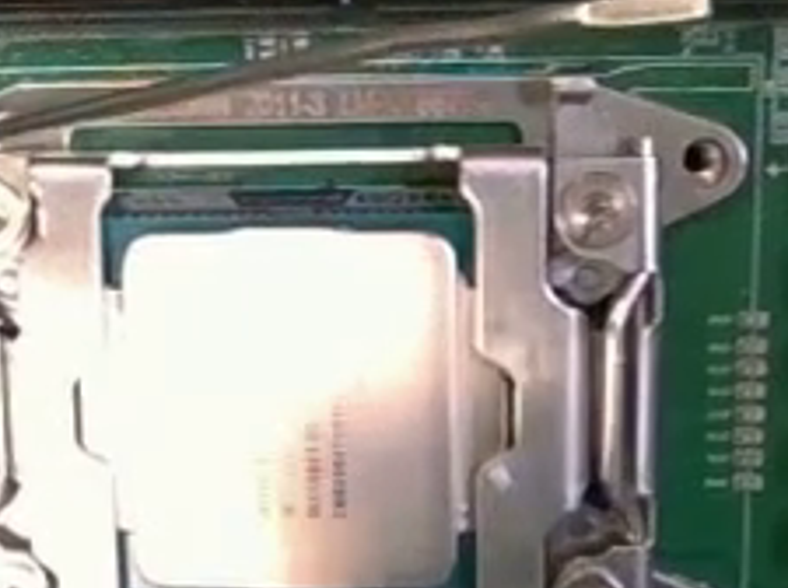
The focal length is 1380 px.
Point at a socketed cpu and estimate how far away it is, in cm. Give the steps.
Pixel: (278, 418)
Edge pixels: (114, 405), (465, 416)
Size in the image = √((465 − 114)² + (416 − 405)²) = 351 px
True size ≈ 4.1 cm
Depth = focal length × true size / size in the image = 1380 × 4.1 / 351 = 16.1 cm
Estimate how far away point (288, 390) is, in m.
0.158
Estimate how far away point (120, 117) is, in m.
0.160
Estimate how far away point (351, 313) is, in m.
0.156
